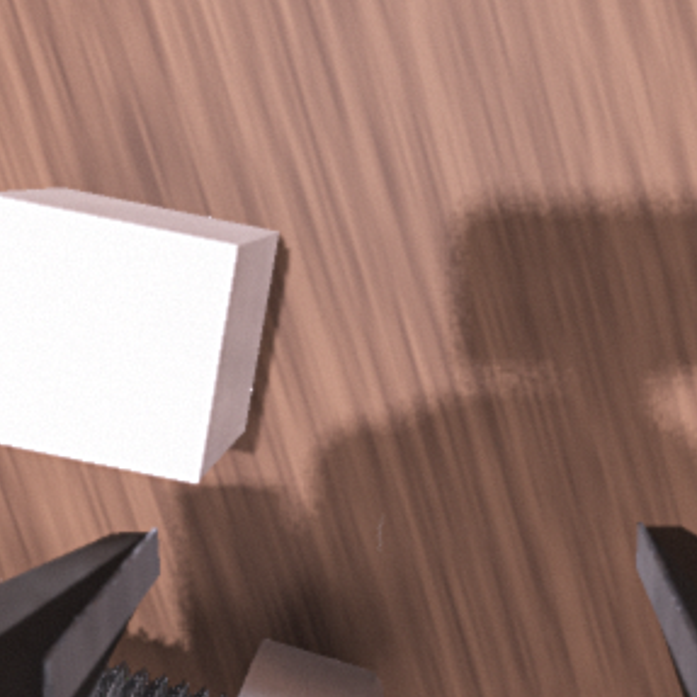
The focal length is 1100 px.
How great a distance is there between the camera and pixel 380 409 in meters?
0.175

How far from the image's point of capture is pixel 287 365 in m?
0.176

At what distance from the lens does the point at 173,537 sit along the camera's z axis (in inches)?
7.20

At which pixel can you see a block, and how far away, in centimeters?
(110, 329), 14.8 centimeters

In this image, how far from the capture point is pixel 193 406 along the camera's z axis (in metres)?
0.148

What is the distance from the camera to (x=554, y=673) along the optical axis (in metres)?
0.179

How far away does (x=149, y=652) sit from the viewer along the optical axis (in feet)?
0.613

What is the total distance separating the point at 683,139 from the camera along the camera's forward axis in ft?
0.531
